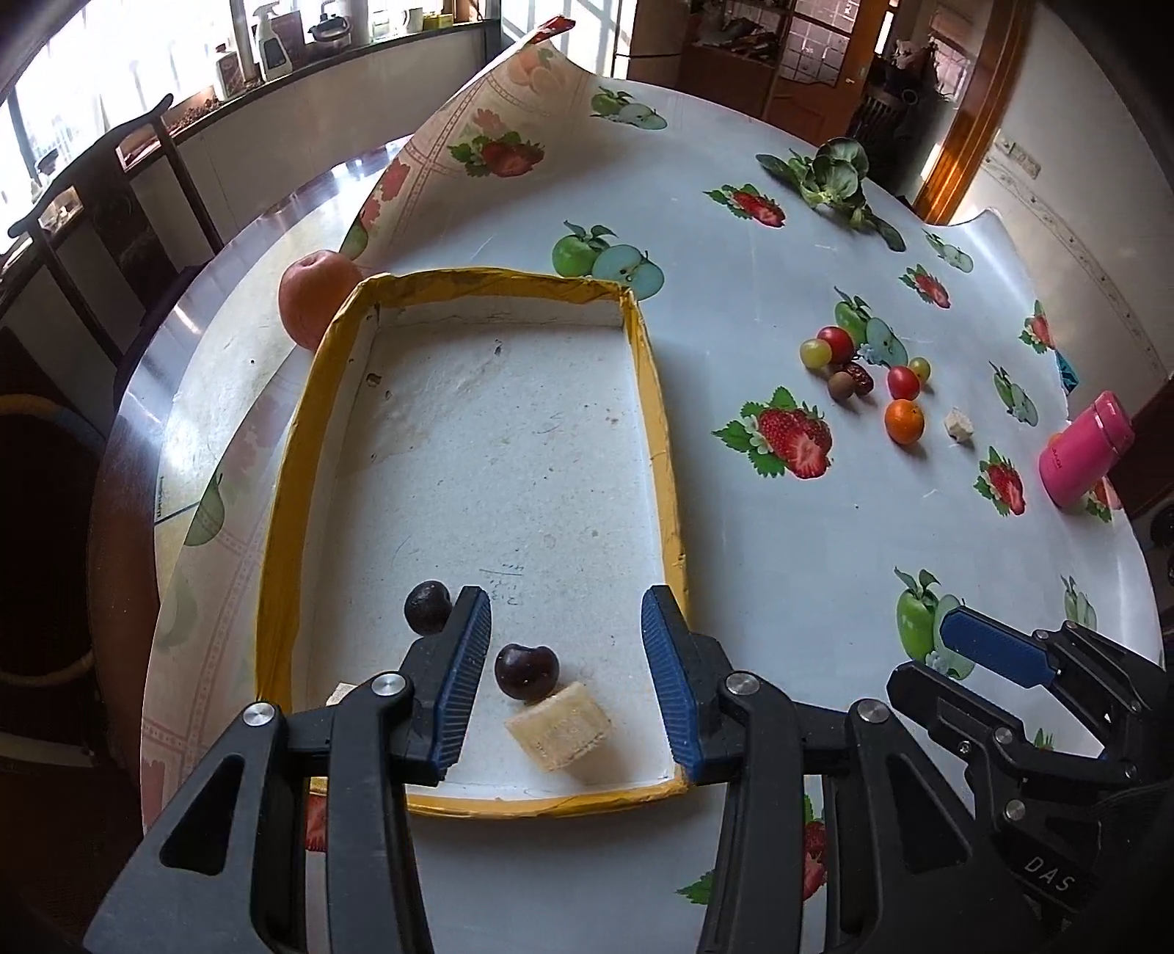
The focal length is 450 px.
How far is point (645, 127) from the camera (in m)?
0.385
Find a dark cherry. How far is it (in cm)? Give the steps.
Location: (524, 671)
Edge pixels: (493, 672), (559, 677)
Span in the image = √((559 - 493)² + (677 - 672)²) = 66 px
Actual span ≈ 2.8 cm
Depth = focal length · actual span / span in the image = 450 · 2.8 / 66 = 19.1 cm
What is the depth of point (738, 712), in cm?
7.1
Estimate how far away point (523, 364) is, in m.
0.285
